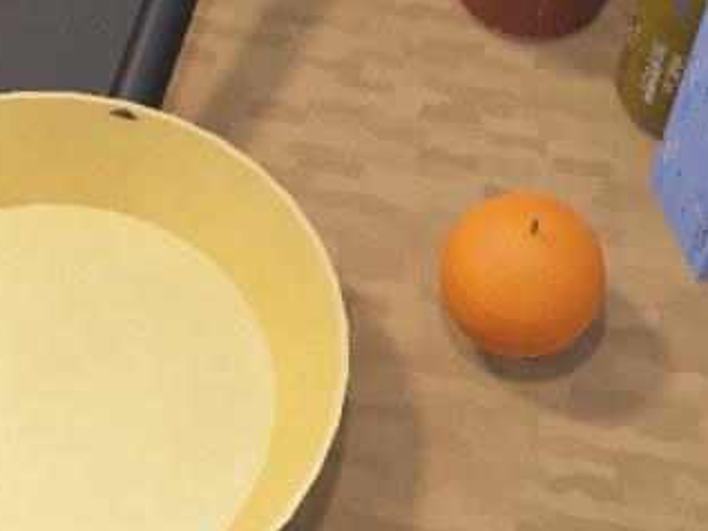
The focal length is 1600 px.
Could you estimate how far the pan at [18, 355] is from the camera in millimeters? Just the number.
639
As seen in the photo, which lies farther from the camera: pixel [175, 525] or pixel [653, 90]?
pixel [653, 90]
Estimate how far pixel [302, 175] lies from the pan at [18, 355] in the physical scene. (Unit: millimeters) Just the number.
146
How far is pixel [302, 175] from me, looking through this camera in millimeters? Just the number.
700
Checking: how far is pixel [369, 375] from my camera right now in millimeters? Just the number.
646
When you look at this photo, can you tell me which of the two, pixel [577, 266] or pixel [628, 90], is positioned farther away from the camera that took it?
pixel [628, 90]
